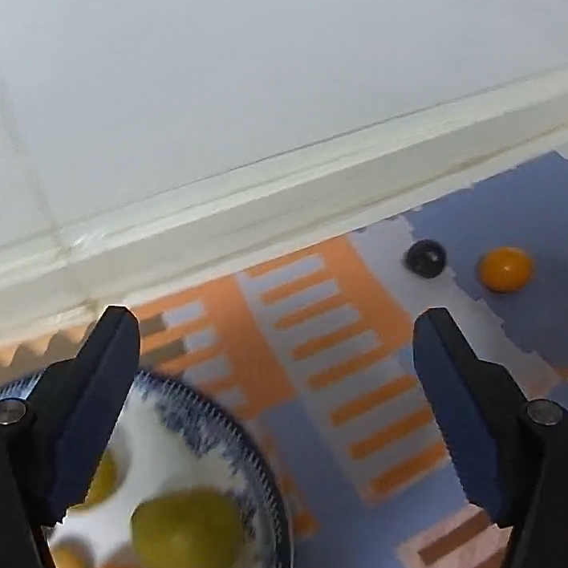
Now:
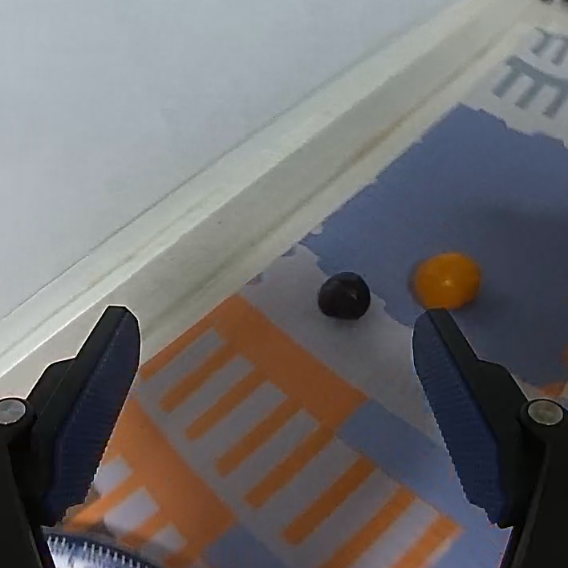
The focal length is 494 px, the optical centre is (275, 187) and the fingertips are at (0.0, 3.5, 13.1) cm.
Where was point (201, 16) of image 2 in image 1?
[378, 18]
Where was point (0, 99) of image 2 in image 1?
[216, 28]
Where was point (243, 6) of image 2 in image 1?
[410, 19]
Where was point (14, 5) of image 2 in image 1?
out of view
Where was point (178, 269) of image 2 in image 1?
[305, 202]
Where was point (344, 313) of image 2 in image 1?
[422, 271]
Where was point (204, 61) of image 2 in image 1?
[372, 52]
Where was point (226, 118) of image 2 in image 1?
[376, 100]
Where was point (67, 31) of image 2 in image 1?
out of view
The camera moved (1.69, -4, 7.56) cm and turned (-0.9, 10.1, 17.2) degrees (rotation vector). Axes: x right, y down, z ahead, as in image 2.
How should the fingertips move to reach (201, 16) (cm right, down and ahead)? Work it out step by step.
In image 1: (378, 18)
Lens distortion: too large to triangulate
Estimated depth ≈ 25.9 cm
Right of the camera ≈ -4.1 cm
Down from the camera ≈ -9.5 cm
From the fingertips = (right, down, depth) - fingertips = (-4.1, -9.5, 25.9) - (0.0, 3.5, 13.1) = (-4.1, -13.0, 12.8) cm
Would closing now pinch that exact spot? no
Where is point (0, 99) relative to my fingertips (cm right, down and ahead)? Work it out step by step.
In image 1: (216, 28)
Lens distortion: too large to triangulate
Estimated depth ≈ 20.1 cm
Right of the camera ≈ -12.8 cm
Down from the camera ≈ -4.1 cm
From the fingertips = (right, down, depth) - fingertips = (-12.8, -4.1, 20.1) - (0.0, 3.5, 13.1) = (-12.8, -7.6, 7.0) cm
Would closing now pinch that exact spot? no
